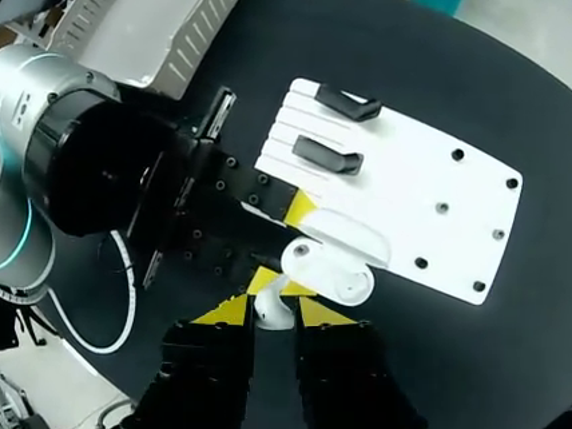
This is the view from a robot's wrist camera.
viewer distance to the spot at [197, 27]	10.9 inches.
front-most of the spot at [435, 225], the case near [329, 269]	The case near [329, 269].
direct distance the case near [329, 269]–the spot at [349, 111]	7.4 inches.
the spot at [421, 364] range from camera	10.5 inches.
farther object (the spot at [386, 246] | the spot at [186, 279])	The spot at [186, 279].
